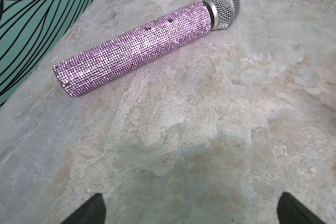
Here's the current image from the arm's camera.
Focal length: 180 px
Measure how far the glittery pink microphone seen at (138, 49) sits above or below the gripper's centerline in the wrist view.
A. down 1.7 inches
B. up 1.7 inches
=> B. up 1.7 inches
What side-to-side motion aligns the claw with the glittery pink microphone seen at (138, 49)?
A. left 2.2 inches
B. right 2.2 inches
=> A. left 2.2 inches
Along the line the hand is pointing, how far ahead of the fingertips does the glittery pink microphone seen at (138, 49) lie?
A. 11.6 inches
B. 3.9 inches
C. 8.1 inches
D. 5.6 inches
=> D. 5.6 inches
